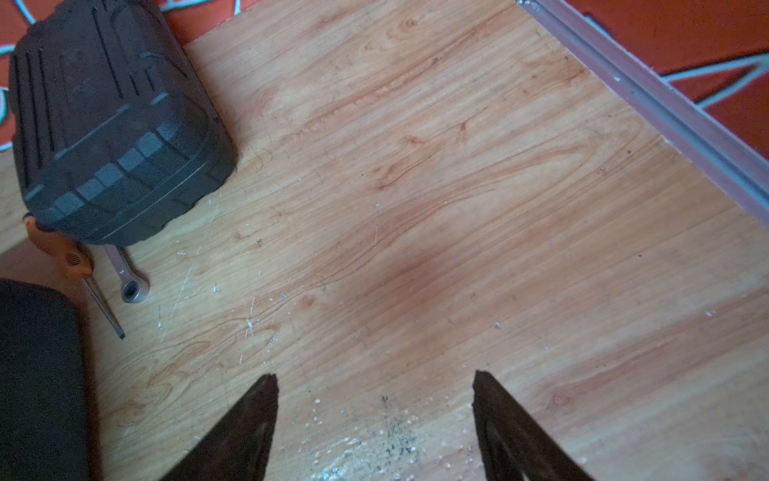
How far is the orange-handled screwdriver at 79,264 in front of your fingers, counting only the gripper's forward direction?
Looks like 13.4 centimetres.
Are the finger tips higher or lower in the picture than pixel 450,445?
In the picture, the finger tips appear higher than pixel 450,445.
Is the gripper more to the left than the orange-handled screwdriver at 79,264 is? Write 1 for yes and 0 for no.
0
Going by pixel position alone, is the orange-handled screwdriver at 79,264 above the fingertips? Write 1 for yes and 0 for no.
1.
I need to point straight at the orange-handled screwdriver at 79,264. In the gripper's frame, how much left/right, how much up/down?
Go 26.1 centimetres to the left and 3.9 centimetres down.
